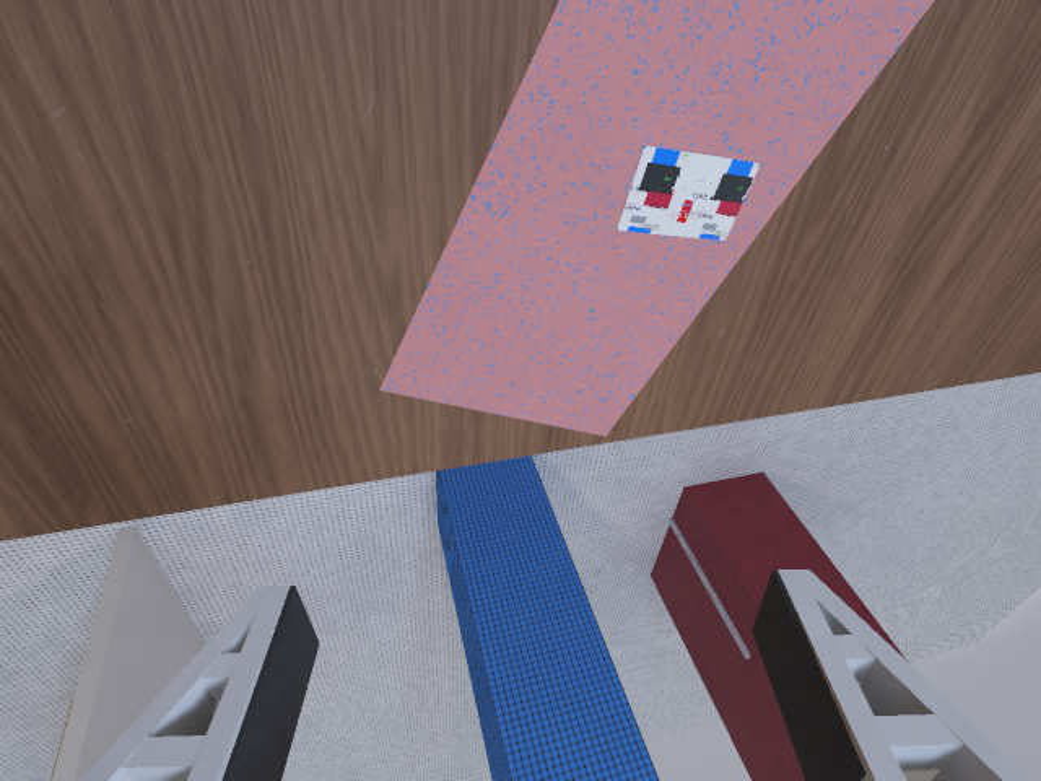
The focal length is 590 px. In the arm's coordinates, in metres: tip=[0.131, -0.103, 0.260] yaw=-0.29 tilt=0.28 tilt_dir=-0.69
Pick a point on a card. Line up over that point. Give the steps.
Card: at (685, 194)
Where the gripper would land: (374, 104)
Offset right in the image ≈ 0.184 m
Offset up in the image ≈ -0.074 m
Image right, in the arm's axes = (cos(yaw), sin(yaw)) = (cos(-0.29), sin(-0.29)) = (0.958, -0.286)
Image up, in the arm's axes = (-sin(yaw), cos(yaw)) = (0.286, 0.958)
Move = offset right × image right + offset up × image up = 0.184 × (0.958, -0.286) + (-0.074) × (0.286, 0.958) = (0.155, -0.124) m
New position = tip + move = (0.131, -0.103) + (0.155, -0.124) = (0.286, -0.227) m
Distance to move = √(0.155² + (-0.124)²) = 0.198 m
Lined up before moving (within 0.02 m)? 0.198 ≥ 0.02, so no
